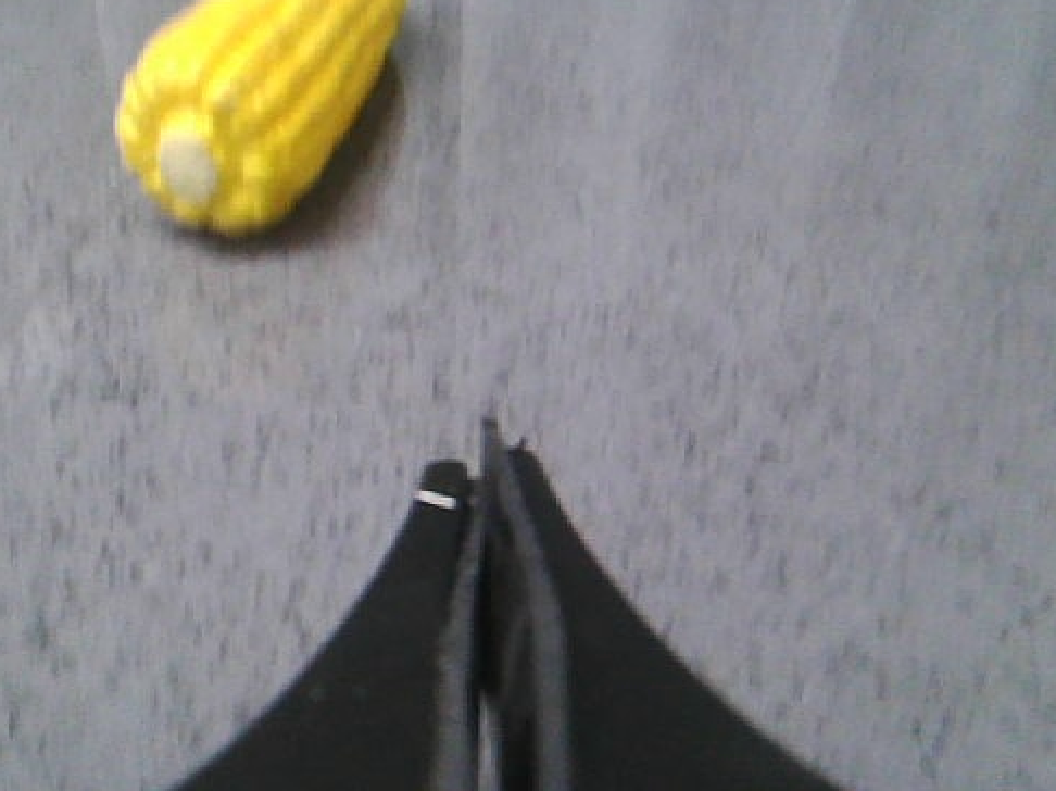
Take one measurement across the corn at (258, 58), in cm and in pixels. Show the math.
True size ≈ 5.2 cm
Endpoints: (194, 2), (345, 134)
Apparent size = sqrt((345 - 194)^2 + (134 - 2)^2) = 201 px
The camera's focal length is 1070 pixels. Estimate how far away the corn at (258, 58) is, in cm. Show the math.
Depth = focal length * true size / apparent size = 1070 * 5.2 / 201 = 27.7 cm
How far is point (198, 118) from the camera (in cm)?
25.0
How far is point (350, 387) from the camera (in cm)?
22.7
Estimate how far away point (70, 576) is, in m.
0.182
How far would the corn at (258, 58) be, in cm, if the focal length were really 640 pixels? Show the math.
Depth = focal length * true size / apparent size = 640 * 5.2 / 201 = 16.6 cm
